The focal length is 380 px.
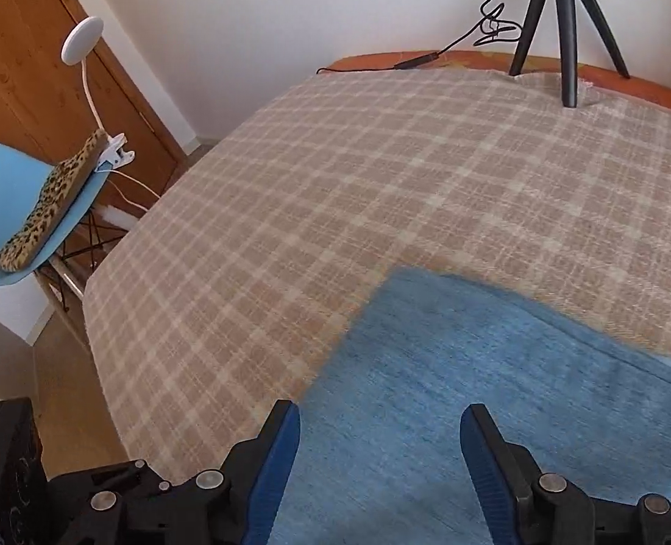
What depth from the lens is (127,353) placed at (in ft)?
1.111

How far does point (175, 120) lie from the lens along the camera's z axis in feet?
5.410

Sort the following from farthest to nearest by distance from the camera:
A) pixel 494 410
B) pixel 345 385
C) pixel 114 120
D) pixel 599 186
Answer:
1. pixel 114 120
2. pixel 599 186
3. pixel 345 385
4. pixel 494 410

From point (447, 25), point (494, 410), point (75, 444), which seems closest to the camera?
point (494, 410)

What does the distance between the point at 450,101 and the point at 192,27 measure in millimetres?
1005

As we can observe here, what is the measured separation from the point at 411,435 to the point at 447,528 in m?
0.052

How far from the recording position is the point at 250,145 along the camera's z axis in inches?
20.41

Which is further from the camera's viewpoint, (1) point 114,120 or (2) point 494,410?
(1) point 114,120

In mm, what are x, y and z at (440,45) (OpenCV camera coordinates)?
(156, -370, 509)

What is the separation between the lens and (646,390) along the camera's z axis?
13.4 centimetres

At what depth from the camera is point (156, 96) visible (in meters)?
1.529

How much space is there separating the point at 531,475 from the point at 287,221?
1.004ft

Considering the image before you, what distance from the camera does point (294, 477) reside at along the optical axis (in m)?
0.185

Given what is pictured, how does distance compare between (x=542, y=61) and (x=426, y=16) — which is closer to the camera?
(x=542, y=61)

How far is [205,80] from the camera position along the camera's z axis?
1188 mm

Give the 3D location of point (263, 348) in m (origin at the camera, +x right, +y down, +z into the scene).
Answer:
(-0.052, 0.053, 0.262)

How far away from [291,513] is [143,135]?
1.827m

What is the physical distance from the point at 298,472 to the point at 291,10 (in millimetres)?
820

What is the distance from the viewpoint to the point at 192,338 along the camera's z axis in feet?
0.995

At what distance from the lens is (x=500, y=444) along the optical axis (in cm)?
8.0

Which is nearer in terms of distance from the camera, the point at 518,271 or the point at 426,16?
the point at 518,271

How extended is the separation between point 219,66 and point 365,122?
90.0 cm

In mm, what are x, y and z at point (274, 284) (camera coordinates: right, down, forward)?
(-49, 9, 299)
